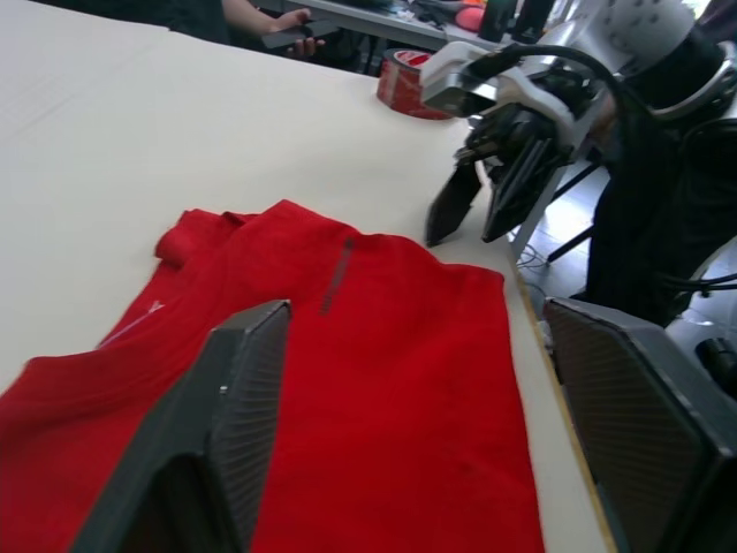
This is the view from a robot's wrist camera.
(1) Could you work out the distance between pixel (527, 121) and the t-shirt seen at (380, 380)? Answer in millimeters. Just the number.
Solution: 190
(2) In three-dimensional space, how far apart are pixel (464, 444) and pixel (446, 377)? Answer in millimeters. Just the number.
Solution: 38
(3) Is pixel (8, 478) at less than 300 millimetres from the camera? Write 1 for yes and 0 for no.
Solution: 1
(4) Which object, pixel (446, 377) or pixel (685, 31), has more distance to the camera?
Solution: pixel (685, 31)
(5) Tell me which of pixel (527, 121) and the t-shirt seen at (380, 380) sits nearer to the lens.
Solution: t-shirt seen at (380, 380)
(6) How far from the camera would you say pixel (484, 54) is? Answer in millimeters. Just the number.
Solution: 299
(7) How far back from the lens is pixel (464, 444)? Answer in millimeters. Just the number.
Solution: 207
